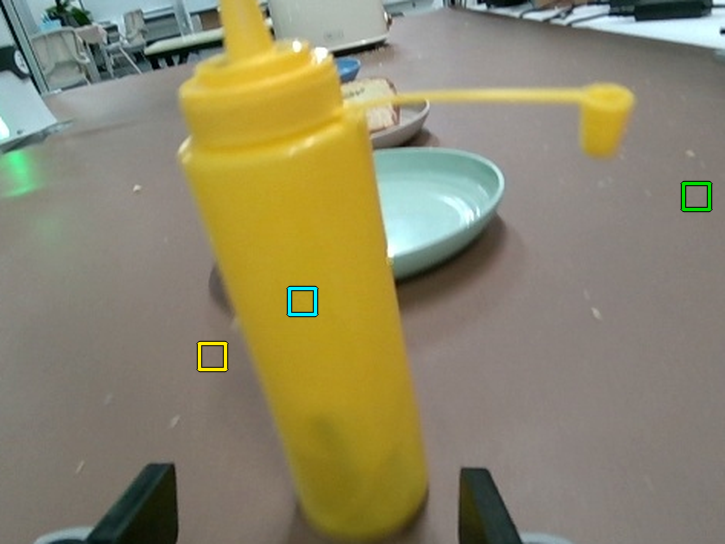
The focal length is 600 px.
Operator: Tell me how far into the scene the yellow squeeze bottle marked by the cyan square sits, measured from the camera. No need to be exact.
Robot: 144mm
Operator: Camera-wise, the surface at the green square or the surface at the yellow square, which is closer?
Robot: The surface at the yellow square
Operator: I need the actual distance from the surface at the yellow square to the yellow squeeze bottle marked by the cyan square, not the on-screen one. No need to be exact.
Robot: 182mm
